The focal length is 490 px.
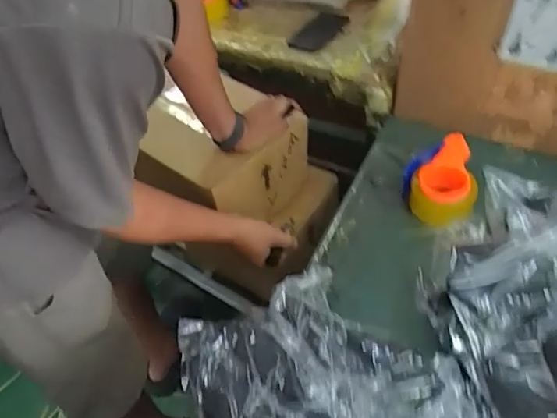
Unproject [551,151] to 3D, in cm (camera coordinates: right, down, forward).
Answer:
(48.6, -10.2, 87.2)

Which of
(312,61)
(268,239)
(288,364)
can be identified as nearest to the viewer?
(288,364)

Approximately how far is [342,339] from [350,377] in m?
0.064

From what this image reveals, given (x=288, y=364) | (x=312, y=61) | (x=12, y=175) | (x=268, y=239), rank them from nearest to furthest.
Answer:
(x=12, y=175) → (x=288, y=364) → (x=268, y=239) → (x=312, y=61)

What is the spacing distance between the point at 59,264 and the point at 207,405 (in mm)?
258

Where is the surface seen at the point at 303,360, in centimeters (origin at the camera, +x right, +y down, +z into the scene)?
(3.2, 18.9, 61.2)

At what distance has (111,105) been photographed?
1.266ft

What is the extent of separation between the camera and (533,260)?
0.599 m

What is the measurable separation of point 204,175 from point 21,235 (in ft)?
1.238

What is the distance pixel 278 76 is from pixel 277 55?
0.140 ft

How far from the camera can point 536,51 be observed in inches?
30.53

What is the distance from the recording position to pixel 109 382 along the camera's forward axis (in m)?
0.802

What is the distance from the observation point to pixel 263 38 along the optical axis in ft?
3.332

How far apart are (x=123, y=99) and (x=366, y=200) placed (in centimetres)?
60.9

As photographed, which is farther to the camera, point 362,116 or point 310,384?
point 362,116

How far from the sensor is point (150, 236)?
0.650 metres

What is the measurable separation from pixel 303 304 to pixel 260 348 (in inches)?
3.21

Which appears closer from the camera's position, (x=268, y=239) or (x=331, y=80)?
(x=268, y=239)

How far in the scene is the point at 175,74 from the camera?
72.0 cm

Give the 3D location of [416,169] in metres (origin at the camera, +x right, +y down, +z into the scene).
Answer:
(0.237, -0.068, 0.846)

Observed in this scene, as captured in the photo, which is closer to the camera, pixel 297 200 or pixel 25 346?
pixel 25 346

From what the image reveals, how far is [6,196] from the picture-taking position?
0.538 m

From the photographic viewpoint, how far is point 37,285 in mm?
601
